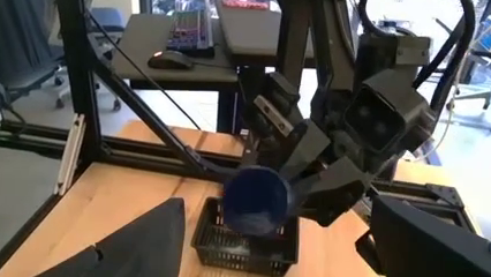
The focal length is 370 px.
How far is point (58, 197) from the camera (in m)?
0.663
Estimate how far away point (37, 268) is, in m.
0.535
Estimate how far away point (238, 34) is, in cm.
110.0
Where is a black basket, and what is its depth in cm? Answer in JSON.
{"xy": [263, 255], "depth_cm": 53.7}
